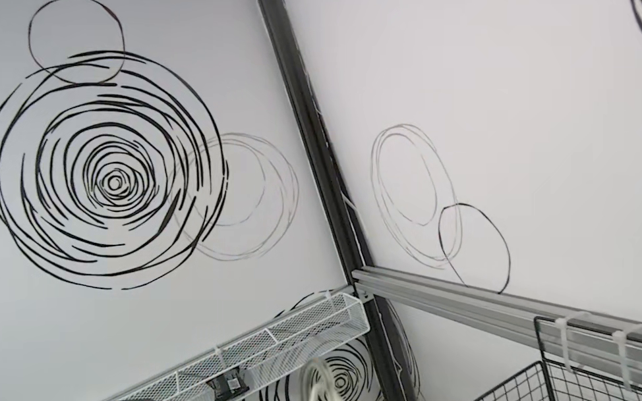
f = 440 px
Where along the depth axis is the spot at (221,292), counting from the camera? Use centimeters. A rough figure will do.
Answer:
72 centimeters
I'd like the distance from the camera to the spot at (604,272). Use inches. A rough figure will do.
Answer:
14 inches
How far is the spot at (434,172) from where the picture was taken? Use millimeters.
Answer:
528 millimeters
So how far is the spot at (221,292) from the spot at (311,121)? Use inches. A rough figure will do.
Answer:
12 inches
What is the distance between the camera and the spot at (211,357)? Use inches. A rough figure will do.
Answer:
27 inches
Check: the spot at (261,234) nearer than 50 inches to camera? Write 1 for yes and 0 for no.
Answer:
1
